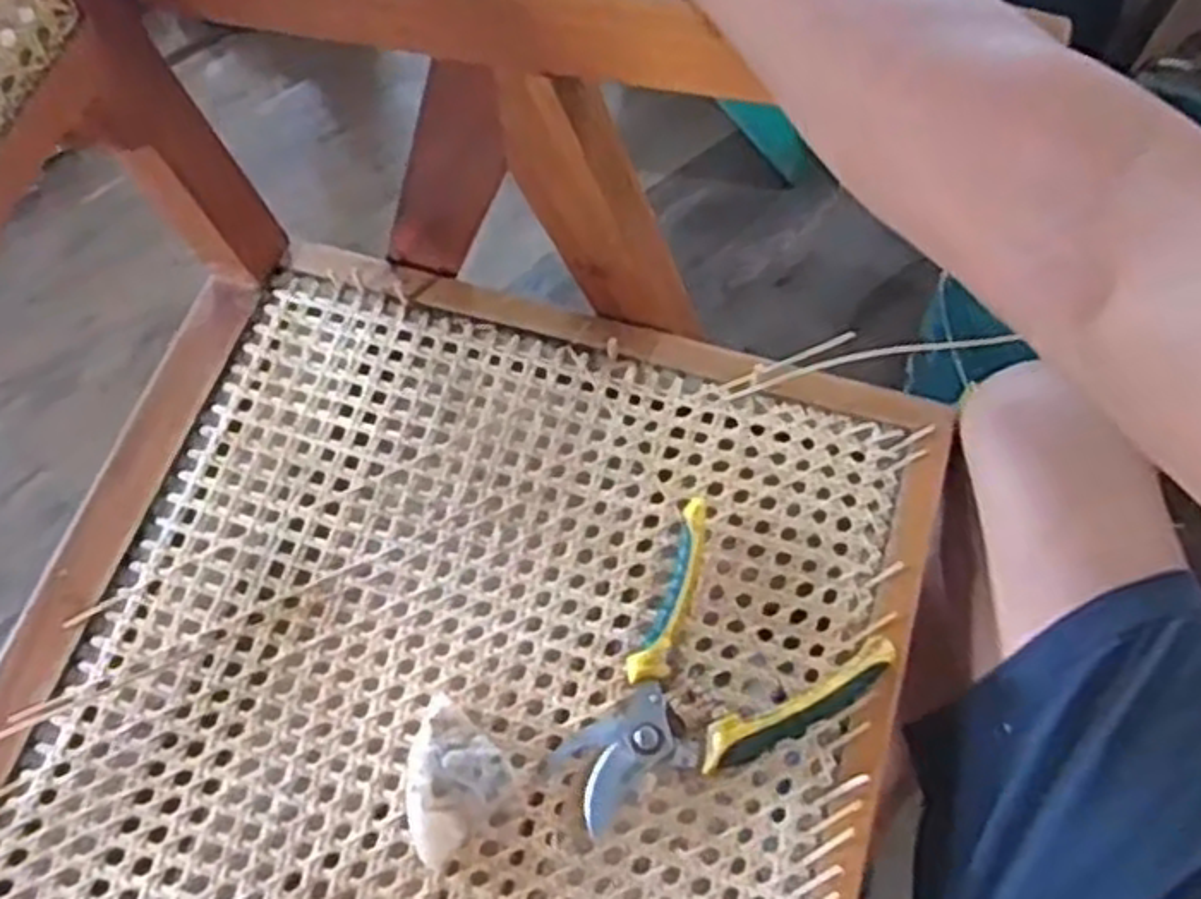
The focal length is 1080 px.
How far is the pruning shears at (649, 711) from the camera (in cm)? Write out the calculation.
Edge pixels: (547, 767), (893, 646)
True size across the view ≈ 19.9 cm
Apparent size = sqrt((893 - 547)^2 + (767 - 646)^2) = 367 px
Distance from the camera = focal length * true size / apparent size = 1080 * 19.9 / 367 = 58.6 cm
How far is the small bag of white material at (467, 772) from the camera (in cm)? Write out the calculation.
Edge pixels: (507, 755), (415, 850)
True size across the view ≈ 7.0 cm
Apparent size = sqrt((507 - 415)^2 + (850 - 755)^2) = 132 px
Distance from the camera = focal length * true size / apparent size = 1080 * 7.0 / 132 = 57.3 cm
